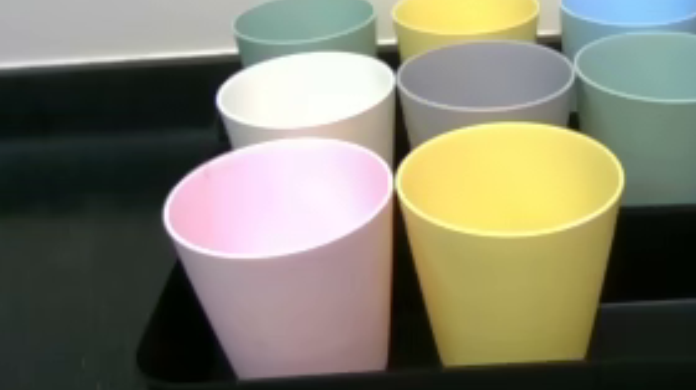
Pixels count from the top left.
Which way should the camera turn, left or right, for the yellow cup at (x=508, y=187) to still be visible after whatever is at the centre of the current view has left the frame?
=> right
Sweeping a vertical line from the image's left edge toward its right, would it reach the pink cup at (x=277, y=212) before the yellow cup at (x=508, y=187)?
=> yes
